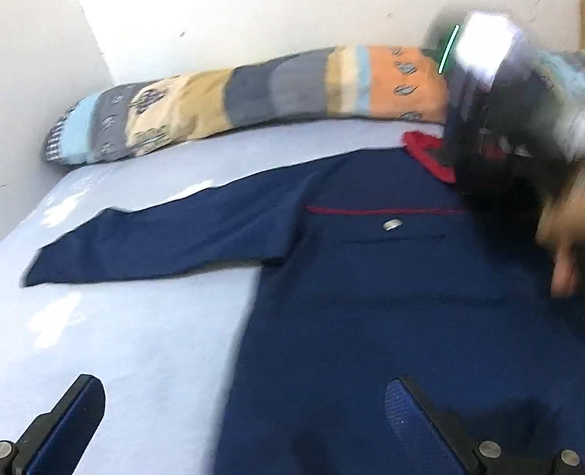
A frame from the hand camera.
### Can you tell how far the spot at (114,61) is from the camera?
~1.083 meters.

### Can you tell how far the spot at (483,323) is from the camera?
~0.261 meters.

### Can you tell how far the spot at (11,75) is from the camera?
~0.647 meters.

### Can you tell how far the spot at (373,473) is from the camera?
~0.182 meters.

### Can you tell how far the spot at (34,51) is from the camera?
~0.717 meters.

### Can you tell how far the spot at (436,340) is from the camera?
~0.258 meters.

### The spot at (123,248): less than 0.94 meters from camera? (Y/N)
Y.

